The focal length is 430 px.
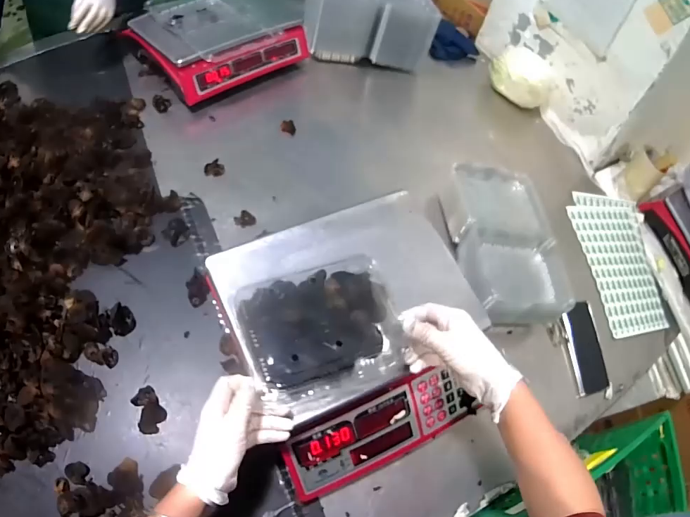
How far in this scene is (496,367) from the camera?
15.55 inches

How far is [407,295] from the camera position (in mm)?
512

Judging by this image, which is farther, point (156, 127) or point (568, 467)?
point (156, 127)

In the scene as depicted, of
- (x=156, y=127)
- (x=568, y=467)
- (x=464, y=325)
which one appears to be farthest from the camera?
(x=156, y=127)

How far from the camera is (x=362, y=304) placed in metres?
0.459

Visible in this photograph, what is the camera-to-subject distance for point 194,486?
31.0cm

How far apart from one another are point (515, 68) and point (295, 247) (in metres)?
0.721

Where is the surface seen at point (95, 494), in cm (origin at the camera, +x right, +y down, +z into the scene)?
(-28.4, 27.8, 39.0)

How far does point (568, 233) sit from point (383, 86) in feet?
1.630

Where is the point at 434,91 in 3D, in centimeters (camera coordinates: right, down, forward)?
(21.8, -38.6, 93.9)

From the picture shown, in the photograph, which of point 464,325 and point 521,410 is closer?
point 521,410

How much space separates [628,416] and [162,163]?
58.07 inches

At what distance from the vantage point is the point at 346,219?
0.553 metres

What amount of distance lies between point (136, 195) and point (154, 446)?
1.202ft

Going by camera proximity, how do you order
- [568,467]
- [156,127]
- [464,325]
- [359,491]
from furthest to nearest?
[156,127]
[359,491]
[464,325]
[568,467]

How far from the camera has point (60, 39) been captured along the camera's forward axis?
80.0 cm

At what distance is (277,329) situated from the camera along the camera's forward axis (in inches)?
16.21

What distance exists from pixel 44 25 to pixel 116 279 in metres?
0.738

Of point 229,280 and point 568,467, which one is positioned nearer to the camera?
point 568,467

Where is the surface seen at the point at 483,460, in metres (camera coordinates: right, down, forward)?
(0.206, 0.272, 0.538)

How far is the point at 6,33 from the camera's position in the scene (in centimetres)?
165.3

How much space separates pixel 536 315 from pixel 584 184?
46.6 centimetres

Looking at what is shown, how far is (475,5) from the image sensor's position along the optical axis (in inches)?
42.89
